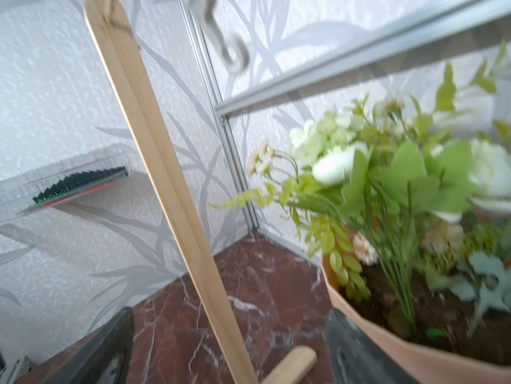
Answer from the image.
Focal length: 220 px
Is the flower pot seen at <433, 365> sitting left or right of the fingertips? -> My answer: right.
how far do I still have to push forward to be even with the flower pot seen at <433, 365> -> About 2.5cm along the axis.
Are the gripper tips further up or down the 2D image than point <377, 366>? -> The gripper tips are further up in the 2D image.
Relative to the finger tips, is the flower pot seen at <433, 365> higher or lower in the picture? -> The flower pot seen at <433, 365> is lower in the picture.
